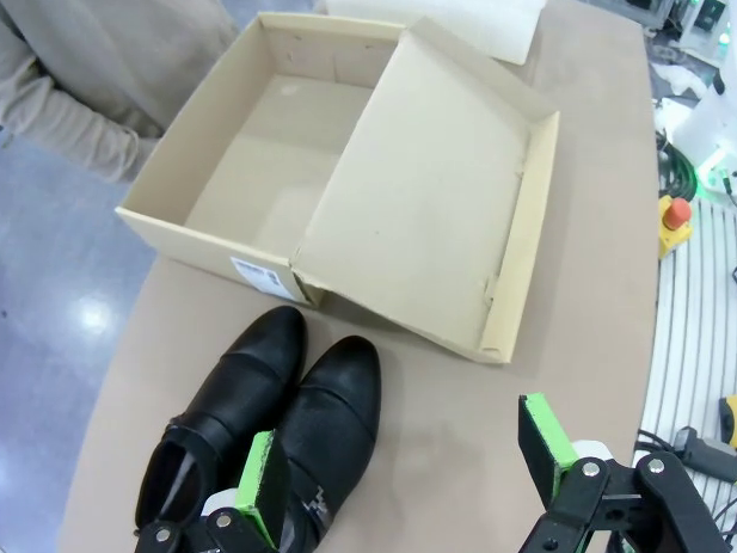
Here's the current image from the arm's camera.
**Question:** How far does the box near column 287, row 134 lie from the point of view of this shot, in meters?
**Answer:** 0.552 meters

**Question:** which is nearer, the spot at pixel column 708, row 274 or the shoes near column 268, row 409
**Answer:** the shoes near column 268, row 409

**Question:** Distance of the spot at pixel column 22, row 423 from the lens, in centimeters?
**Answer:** 130.0 centimeters

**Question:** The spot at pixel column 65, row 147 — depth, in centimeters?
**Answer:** 47.5 centimeters

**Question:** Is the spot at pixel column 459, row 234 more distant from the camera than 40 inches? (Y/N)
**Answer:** N

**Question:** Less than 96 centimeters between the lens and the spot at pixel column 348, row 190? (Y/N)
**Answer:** Y

